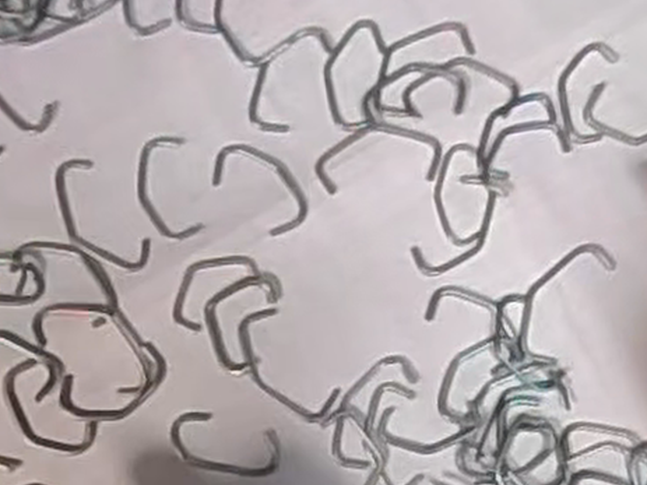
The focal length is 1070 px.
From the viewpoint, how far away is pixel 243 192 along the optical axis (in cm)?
35.2

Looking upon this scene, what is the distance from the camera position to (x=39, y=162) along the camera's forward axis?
349 millimetres

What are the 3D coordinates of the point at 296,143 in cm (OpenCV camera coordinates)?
(-0.9, -3.1, 35.5)

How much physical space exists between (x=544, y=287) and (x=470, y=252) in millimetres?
27

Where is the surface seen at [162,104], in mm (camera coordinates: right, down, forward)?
(-52, -44, 355)

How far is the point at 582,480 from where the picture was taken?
13.65 inches

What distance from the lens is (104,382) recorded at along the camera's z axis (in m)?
0.339

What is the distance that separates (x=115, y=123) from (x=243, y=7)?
0.057 meters

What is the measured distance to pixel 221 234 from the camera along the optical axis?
0.350 meters

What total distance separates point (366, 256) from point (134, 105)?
9.0 centimetres

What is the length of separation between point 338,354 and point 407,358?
23 millimetres

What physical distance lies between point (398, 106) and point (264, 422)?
0.113 metres

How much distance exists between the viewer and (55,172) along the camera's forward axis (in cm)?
34.9

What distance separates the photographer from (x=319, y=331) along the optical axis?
34.8cm

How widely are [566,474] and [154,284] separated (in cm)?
14.8

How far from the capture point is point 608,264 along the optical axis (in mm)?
358

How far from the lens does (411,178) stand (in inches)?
14.05

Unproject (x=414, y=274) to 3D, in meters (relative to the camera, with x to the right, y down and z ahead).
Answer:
(0.030, 0.011, 0.353)
